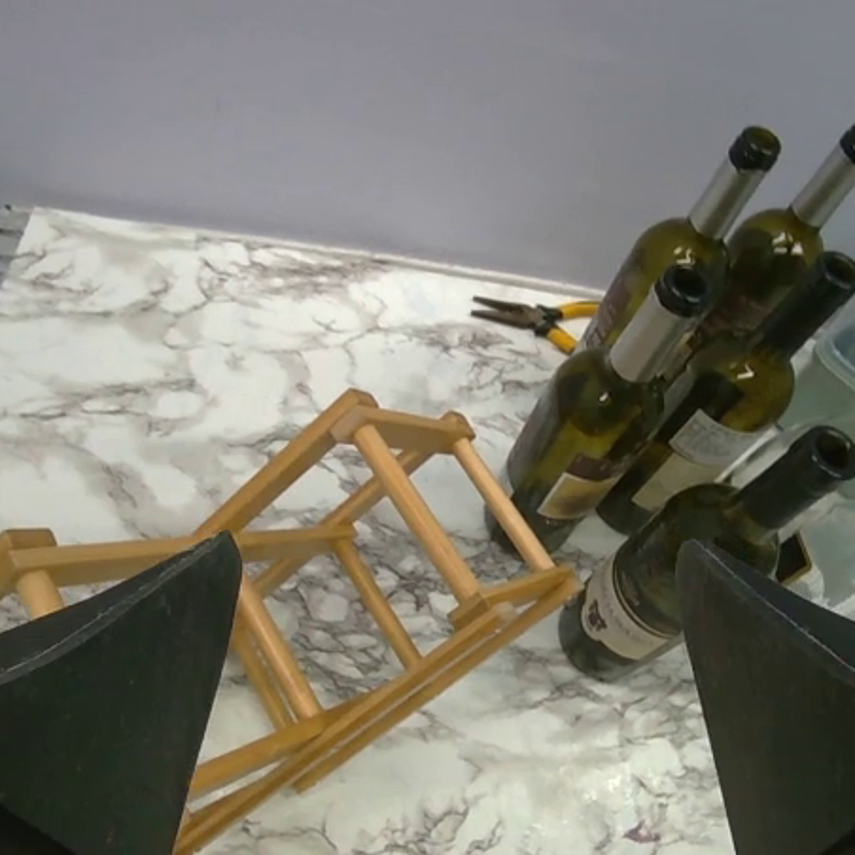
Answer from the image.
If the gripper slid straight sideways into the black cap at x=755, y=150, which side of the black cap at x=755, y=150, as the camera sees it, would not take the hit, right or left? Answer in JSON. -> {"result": "right"}
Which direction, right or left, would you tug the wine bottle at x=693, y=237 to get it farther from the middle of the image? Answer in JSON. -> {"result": "right"}
